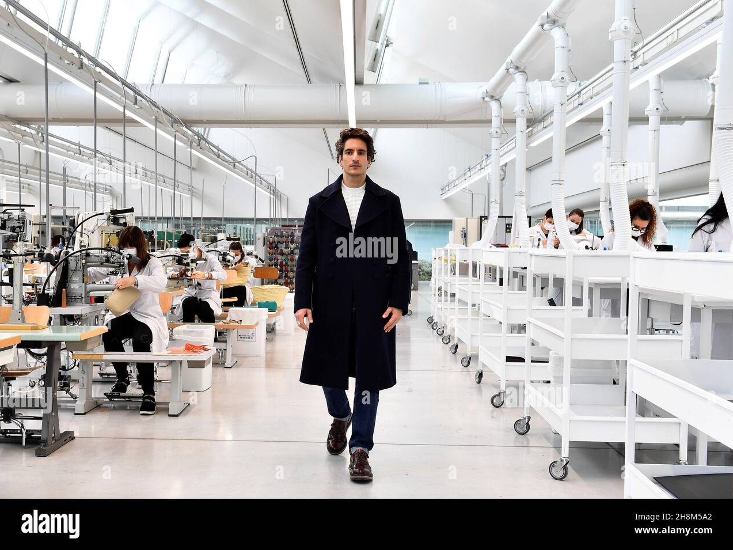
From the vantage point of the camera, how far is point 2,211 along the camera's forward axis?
353 centimetres

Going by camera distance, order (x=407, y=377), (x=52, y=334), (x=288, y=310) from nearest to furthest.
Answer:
(x=52, y=334) < (x=407, y=377) < (x=288, y=310)

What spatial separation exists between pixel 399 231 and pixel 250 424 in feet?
5.96

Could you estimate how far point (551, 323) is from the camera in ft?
11.4

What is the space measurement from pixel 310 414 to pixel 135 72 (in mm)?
9615

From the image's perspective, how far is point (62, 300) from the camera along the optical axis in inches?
144

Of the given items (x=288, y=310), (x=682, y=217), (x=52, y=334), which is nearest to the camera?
(x=52, y=334)

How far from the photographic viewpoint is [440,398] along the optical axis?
4554 mm

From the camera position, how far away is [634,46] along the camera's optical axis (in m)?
5.86

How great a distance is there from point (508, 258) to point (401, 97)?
507 centimetres

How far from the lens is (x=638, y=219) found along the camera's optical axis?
427cm

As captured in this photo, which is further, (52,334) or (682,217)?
(682,217)

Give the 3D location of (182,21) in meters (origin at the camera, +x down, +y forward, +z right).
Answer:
(-4.69, 10.32, -3.40)

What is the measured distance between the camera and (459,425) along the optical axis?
3.79m

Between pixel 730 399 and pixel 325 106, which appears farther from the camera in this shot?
pixel 325 106

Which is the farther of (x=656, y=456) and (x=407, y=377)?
(x=407, y=377)

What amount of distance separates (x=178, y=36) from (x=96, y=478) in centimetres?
1020

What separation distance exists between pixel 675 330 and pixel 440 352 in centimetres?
249

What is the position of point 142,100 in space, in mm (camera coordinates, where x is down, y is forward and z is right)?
(-2142, 6841, -2749)

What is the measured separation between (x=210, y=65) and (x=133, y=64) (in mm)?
1954

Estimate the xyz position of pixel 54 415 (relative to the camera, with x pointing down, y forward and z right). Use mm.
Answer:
(812, 3222, -1804)

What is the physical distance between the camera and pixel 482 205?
60.6 feet
